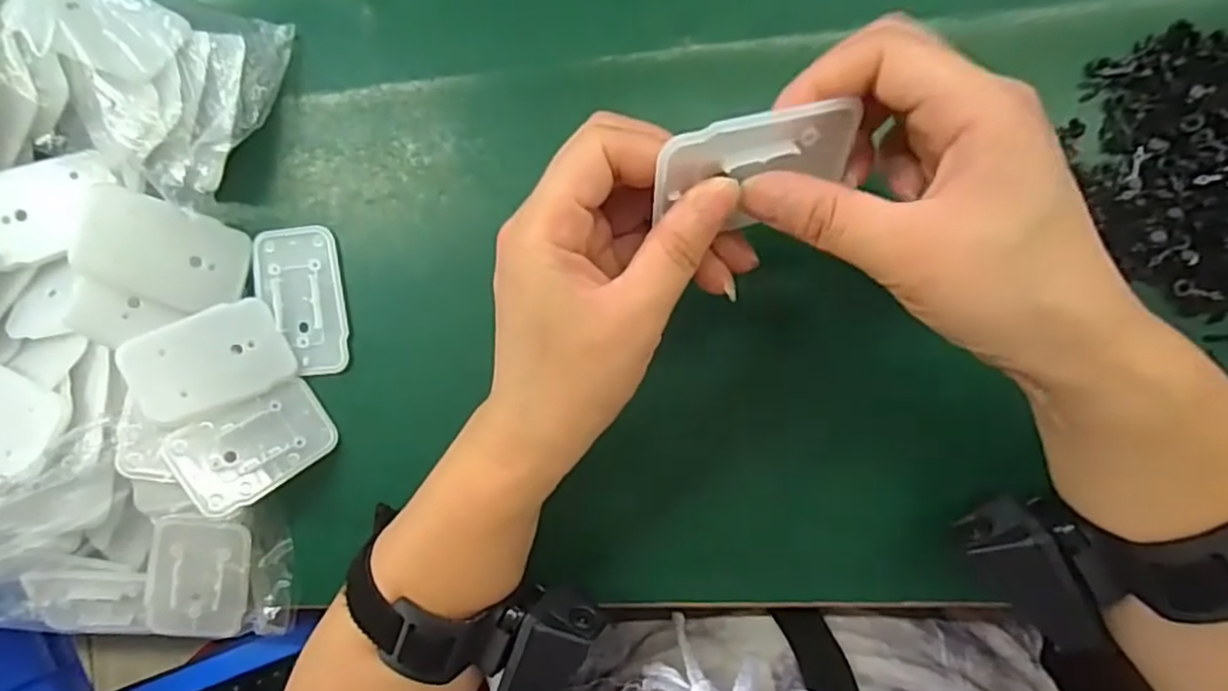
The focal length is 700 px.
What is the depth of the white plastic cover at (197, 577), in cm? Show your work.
Edges: (193, 515), (193, 638)
Real size ≈ 6.0 cm
Size in pixels = 638 - 515 = 123 px
Depth = focal length * real size / size in pixels = 700 * 6.0 / 123 = 34.1 cm
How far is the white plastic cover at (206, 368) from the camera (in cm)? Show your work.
Edges: (129, 394), (283, 334)
Real size ≈ 7.6 cm
Size in pixels = sqrt((283 - 129)^2 + (394 - 334)^2) = 165 px
Depth = focal length * real size / size in pixels = 700 * 7.6 / 165 = 32.2 cm
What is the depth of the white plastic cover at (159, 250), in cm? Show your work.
Edges: (78, 226), (245, 282)
Real size ≈ 7.9 cm
Size in pixels = sqrt((245 - 78)^2 + (282 - 226)^2) = 176 px
Depth = focal length * real size / size in pixels = 700 * 7.9 / 176 = 31.4 cm
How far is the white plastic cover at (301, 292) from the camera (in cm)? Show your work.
Edges: (288, 228), (310, 377)
Real size ≈ 7.2 cm
Size in pixels = sqrt((310 - 288)^2 + (377 - 228)^2) = 151 px
Depth = focal length * real size / size in pixels = 700 * 7.2 / 151 = 33.4 cm
